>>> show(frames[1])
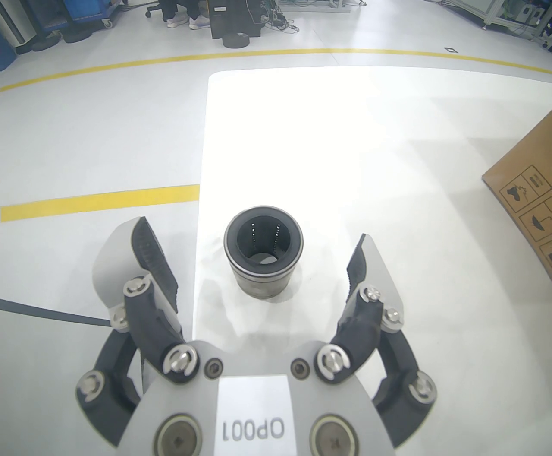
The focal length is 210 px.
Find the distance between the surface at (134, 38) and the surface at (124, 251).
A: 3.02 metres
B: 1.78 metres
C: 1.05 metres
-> A: 3.02 metres
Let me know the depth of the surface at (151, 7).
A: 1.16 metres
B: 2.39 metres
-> B: 2.39 metres
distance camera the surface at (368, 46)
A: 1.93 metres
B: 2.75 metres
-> A: 1.93 metres
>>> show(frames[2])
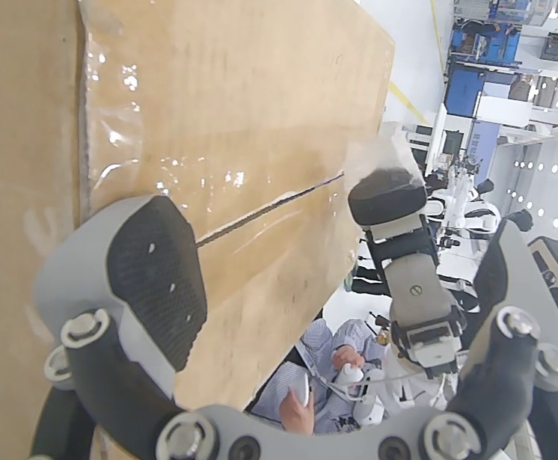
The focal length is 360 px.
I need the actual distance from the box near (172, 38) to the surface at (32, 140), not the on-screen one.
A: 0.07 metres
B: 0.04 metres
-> B: 0.04 metres
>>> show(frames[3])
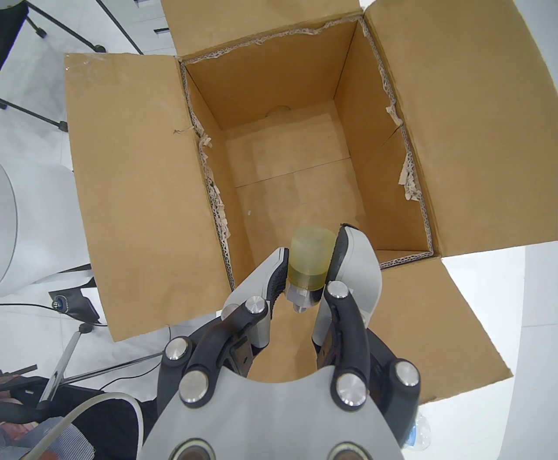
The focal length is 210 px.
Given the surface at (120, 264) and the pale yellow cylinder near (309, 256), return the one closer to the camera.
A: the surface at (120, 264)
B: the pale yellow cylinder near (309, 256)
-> B: the pale yellow cylinder near (309, 256)
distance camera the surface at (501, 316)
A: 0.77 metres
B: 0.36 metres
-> B: 0.36 metres
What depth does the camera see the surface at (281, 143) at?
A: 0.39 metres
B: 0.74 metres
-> A: 0.39 metres
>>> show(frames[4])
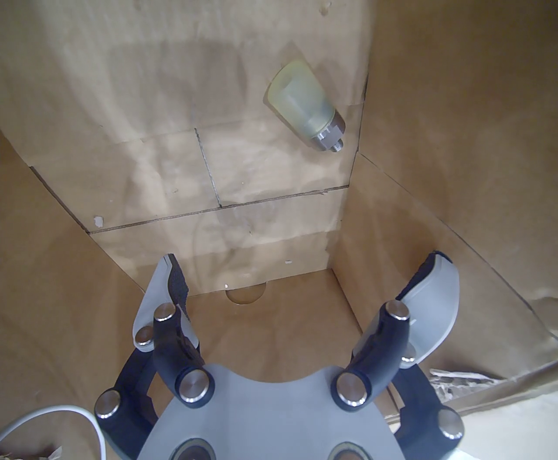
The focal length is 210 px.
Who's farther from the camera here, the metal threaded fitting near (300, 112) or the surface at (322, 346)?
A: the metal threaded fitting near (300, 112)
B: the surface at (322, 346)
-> B: the surface at (322, 346)
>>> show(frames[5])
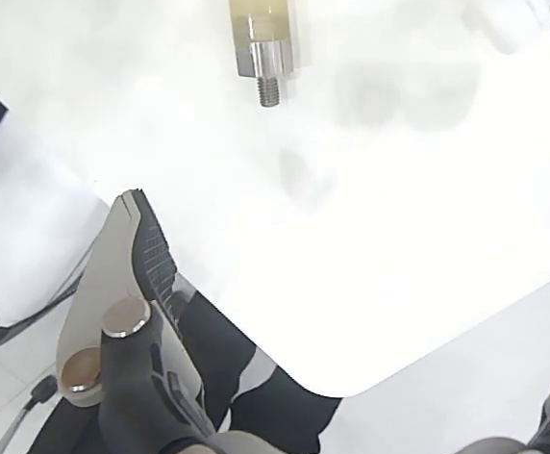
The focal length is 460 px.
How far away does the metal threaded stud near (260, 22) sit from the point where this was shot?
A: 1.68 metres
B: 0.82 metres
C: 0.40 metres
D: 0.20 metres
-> D: 0.20 metres
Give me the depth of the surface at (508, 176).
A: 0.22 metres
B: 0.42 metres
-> A: 0.22 metres
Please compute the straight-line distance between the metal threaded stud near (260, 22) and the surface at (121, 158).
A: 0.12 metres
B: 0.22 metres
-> A: 0.12 metres
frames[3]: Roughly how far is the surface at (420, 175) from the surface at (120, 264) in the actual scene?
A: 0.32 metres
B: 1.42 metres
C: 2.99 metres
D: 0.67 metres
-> A: 0.32 metres
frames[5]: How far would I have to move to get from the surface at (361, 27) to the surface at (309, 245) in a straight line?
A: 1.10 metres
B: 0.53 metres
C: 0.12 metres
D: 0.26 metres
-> C: 0.12 metres
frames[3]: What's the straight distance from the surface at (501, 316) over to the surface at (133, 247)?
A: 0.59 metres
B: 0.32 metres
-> A: 0.59 metres
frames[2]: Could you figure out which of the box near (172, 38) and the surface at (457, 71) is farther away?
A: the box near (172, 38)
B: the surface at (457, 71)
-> B: the surface at (457, 71)
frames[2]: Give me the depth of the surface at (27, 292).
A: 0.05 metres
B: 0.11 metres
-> B: 0.11 metres
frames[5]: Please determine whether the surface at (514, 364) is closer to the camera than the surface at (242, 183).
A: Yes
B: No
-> B: No
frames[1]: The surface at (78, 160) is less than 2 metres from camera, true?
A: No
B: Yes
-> B: Yes
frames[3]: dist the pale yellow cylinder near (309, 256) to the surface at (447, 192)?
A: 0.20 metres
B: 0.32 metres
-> A: 0.20 metres
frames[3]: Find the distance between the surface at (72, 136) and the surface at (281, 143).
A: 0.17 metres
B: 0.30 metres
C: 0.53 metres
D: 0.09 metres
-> B: 0.30 metres
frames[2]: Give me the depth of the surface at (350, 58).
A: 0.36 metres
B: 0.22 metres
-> B: 0.22 metres
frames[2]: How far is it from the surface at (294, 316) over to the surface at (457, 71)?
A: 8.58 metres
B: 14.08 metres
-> A: 8.58 metres
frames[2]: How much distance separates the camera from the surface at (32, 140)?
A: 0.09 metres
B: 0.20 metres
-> A: 0.09 metres
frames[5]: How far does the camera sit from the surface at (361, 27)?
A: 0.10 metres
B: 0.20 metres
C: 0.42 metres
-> B: 0.20 metres
